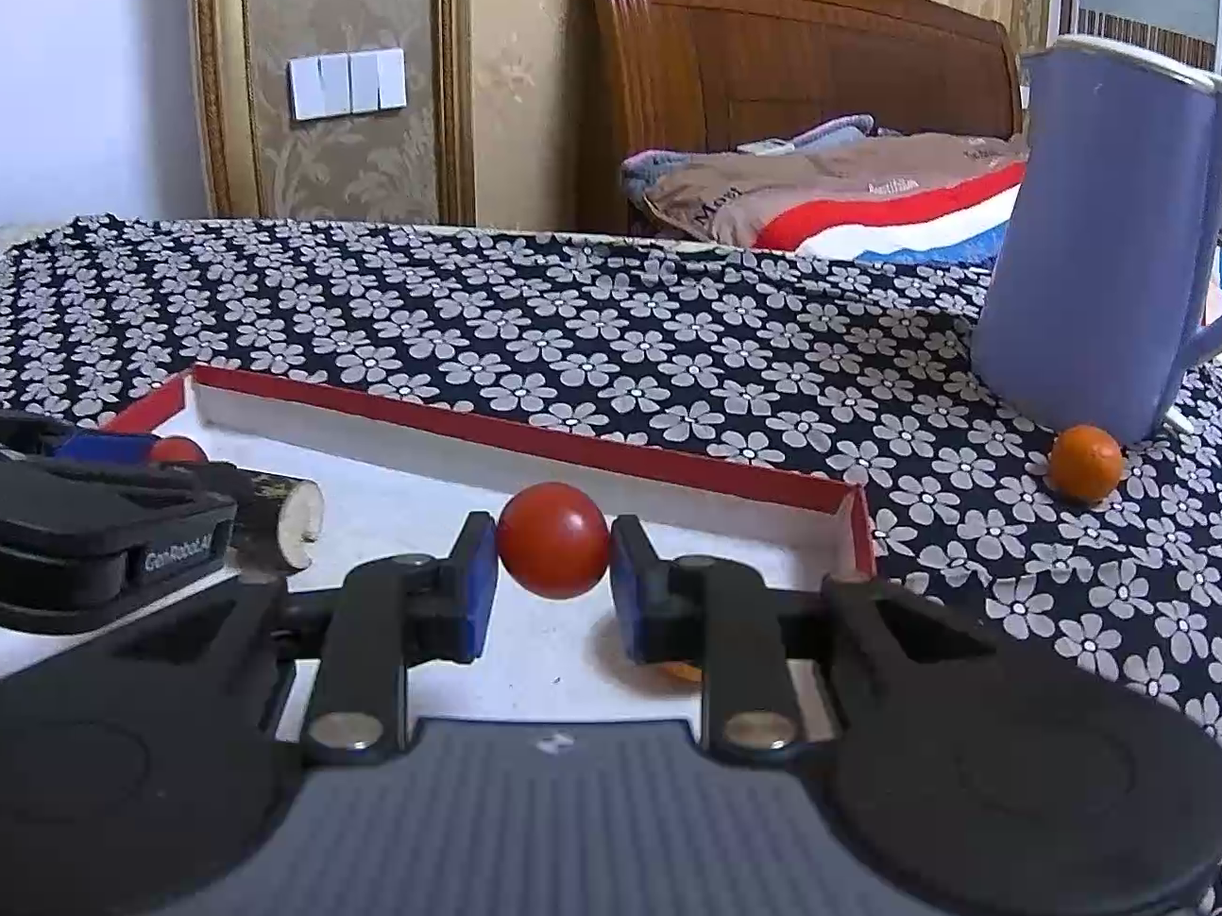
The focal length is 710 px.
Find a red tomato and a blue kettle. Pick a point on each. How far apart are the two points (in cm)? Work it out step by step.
Red tomato: pixel (550, 536), depth: about 13.2 cm
Blue kettle: pixel (1084, 332), depth: about 32.8 cm
Gap in the image plane: about 31.8 cm
Depth gap = 32.8 - 13.2 = 19.6 cm
Distance = sqrt(gap in the image plane^2 + depth gap^2) = sqrt(31.8^2 + 19.6^2) = 37.4 cm
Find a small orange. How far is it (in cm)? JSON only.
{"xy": [1084, 468], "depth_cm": 28.0}
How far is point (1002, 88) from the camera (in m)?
1.891
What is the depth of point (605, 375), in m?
0.402
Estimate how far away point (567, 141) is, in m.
1.240
